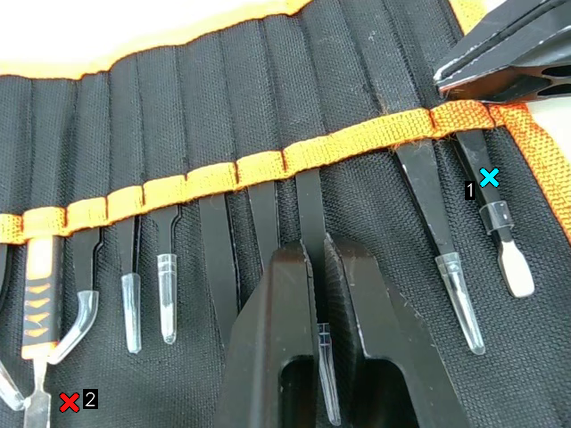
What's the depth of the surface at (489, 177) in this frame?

0.095 m

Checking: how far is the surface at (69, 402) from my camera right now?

0.101 m

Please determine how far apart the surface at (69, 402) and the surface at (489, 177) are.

0.136 m

